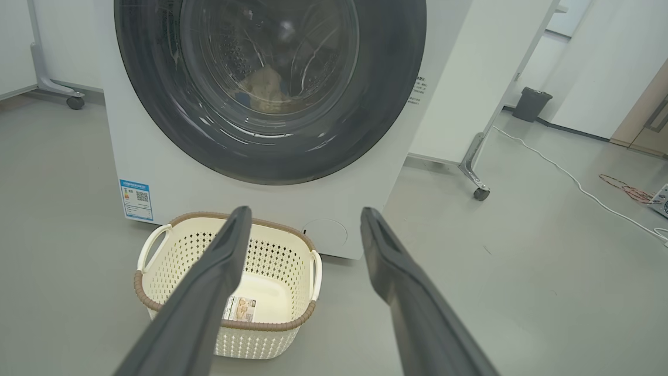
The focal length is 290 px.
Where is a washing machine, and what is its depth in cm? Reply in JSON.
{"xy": [272, 64], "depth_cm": 51.8}
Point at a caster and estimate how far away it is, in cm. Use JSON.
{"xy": [74, 101], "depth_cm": 120.1}
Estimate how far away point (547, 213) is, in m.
1.220
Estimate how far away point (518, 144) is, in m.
2.092
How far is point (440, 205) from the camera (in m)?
1.096
